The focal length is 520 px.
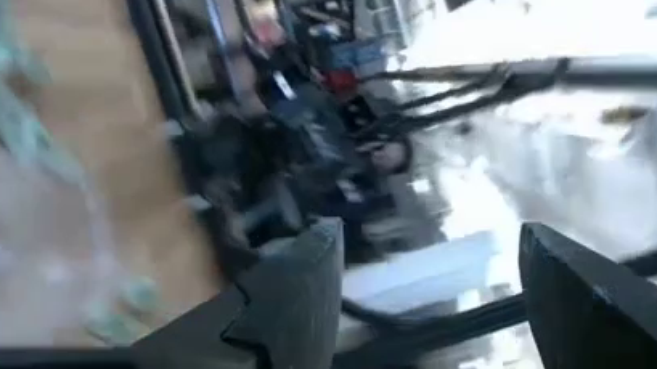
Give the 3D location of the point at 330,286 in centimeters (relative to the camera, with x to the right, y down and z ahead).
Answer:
(0.1, 1.8, 9.1)

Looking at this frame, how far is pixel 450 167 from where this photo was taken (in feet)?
12.650

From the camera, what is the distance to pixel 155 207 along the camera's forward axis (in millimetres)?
604

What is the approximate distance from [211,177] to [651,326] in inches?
28.23

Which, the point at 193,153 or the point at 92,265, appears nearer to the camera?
the point at 92,265

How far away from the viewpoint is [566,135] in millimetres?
3102

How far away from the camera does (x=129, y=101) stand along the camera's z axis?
2.032 ft

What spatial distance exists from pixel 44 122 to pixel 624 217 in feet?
10.193

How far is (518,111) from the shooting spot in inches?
132.20

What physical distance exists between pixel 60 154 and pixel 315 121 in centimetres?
26.2

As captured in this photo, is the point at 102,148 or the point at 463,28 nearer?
the point at 102,148

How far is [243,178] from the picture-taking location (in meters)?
0.761

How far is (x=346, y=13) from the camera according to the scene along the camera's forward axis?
3586mm

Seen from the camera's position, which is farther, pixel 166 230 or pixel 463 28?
pixel 463 28

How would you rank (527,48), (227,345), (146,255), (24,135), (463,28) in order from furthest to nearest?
(463,28)
(527,48)
(146,255)
(24,135)
(227,345)

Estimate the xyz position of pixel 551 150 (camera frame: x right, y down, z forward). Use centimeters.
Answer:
(143.7, -22.0, 319.1)

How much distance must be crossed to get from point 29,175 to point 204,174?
0.355 m

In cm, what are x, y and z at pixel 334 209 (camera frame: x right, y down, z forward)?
(1.0, 2.9, 61.7)

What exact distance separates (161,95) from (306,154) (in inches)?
10.01

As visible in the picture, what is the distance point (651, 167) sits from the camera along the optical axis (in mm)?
2662

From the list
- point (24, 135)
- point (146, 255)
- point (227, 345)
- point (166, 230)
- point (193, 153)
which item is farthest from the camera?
point (193, 153)

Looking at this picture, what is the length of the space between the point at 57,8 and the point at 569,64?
104.30 inches

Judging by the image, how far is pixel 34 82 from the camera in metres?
0.436
